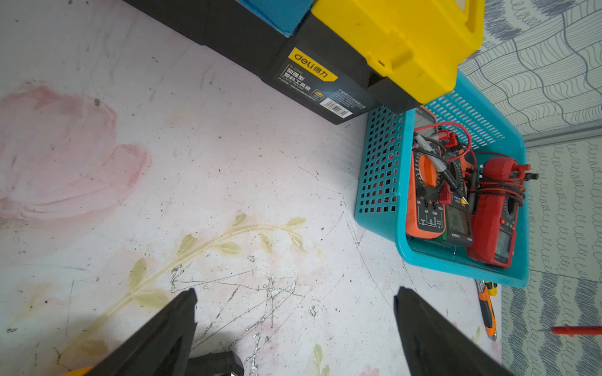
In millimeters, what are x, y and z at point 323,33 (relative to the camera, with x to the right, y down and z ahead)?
(20, -110, 165)

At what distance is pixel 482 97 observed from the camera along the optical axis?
1.100ft

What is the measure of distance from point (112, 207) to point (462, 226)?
444 mm

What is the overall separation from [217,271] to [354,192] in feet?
0.707

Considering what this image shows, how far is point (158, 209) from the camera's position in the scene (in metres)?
0.207

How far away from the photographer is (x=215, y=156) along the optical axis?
237 millimetres

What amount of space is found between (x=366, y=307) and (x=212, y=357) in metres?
0.218

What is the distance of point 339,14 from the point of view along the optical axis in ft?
0.483

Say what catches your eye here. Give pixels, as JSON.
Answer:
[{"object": "red probe", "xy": [576, 331]}]

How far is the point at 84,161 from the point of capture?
18.5 centimetres

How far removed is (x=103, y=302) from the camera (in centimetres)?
18.2

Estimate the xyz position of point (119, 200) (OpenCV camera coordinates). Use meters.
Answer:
(-0.163, 0.015, 0.194)

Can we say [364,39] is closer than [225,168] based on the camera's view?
Yes

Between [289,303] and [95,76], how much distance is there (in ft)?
0.981

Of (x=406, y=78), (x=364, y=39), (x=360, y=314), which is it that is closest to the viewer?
(x=364, y=39)

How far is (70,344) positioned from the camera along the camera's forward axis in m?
0.171

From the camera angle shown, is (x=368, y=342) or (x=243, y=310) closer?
(x=243, y=310)

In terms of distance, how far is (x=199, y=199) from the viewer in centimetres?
22.5
